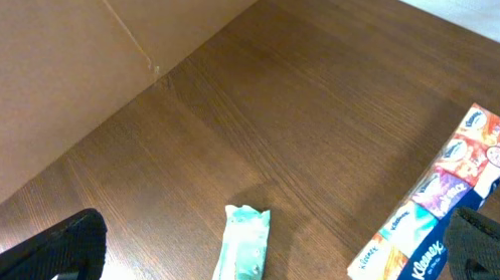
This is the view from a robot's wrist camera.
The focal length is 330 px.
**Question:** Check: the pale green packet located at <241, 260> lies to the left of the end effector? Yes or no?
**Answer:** Yes

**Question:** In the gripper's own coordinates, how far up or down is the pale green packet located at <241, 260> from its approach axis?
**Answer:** Down by 25.3 centimetres

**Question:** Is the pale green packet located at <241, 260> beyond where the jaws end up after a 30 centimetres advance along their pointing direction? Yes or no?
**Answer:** No

